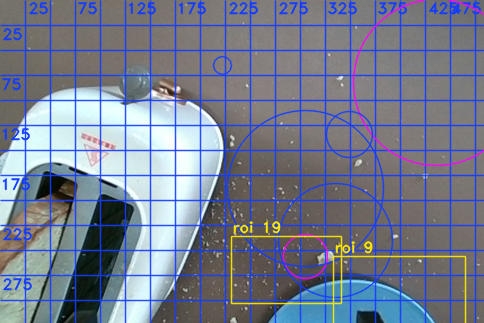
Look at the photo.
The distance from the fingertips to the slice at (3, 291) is 6in.
